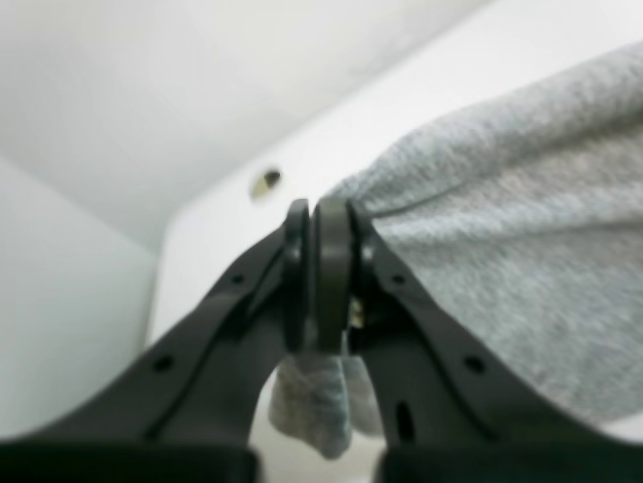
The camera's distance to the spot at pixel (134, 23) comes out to 0.50 m.
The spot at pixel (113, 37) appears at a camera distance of 0.51 m.
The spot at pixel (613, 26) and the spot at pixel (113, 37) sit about 0.61 m from each other.
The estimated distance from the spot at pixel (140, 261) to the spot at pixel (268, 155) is 0.36 m.
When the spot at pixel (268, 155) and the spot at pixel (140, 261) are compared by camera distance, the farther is the spot at pixel (140, 261).
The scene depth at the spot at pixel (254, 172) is 0.66 m.
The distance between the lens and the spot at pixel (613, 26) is 0.37 m.
